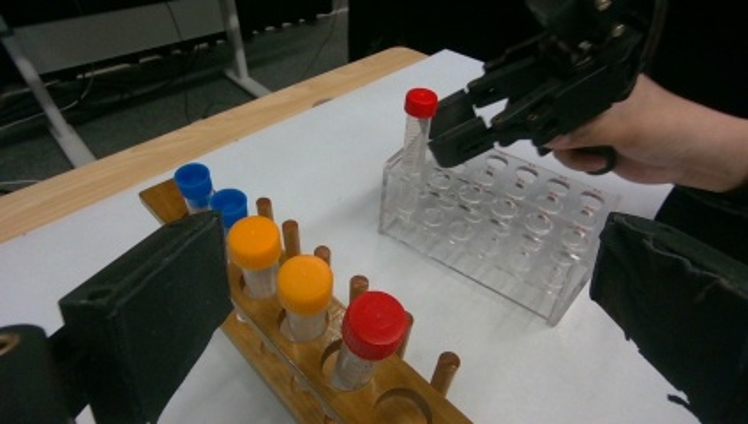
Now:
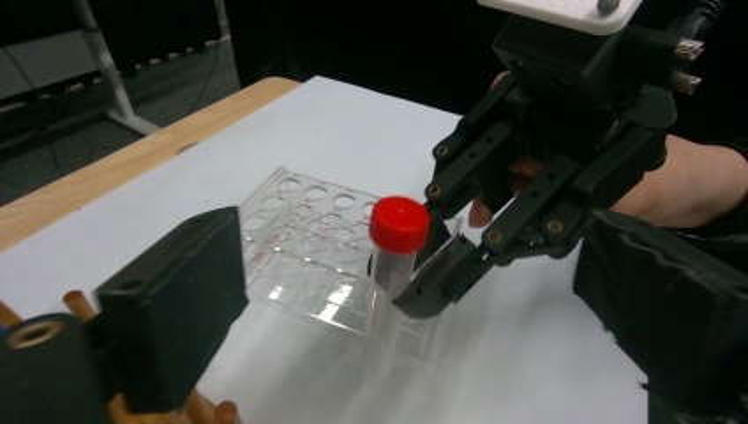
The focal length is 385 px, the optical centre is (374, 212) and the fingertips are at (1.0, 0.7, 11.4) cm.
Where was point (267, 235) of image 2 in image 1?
[422, 185]
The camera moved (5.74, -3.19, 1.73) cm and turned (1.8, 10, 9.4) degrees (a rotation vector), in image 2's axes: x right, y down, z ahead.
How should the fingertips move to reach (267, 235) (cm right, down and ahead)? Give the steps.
Same point in image 1: (422, 185)
Lens distortion: small
With the camera's turn undone = (422, 185) rotated by (-1.8, -10, -9.4) degrees = (351, 195)
Shift in x = 351 − 267 = 84 px
Pixels from centre = 351 − 374 = -23 px
Depth = (focal length × move right − pixels from centre × move ahead) ÷ shift = (385 × 5.74 − (-23) × 1.73) ÷ 84 = (2209.9 − (-39.79)) ÷ 84 = 2249.69 ÷ 84 = 26.8 cm
Right of the camera = (x − centre x) × depth ÷ focal length = (267 − 374) × 26.8 ÷ 385 = -7.4 cm
Down from the camera = (y − centre y) × depth ÷ focal length = (235 − 212) × 26.8 ÷ 385 = 1.6 cm
From the fingertips = (right, down, depth) − fingertips = (-7.4, 1.6, 26.8) − (1.0, 0.7, 11.4) = (-8.4, 0.9, 15.4) cm
Would the fingertips close on that exact spot? no
